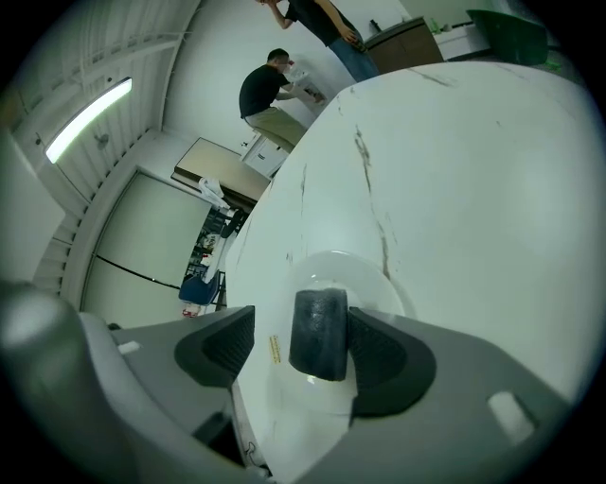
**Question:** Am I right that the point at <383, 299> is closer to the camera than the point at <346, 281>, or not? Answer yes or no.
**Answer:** yes

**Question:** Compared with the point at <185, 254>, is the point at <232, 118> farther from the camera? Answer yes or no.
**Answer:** no

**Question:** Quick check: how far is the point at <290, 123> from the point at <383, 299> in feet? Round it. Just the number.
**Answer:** 6

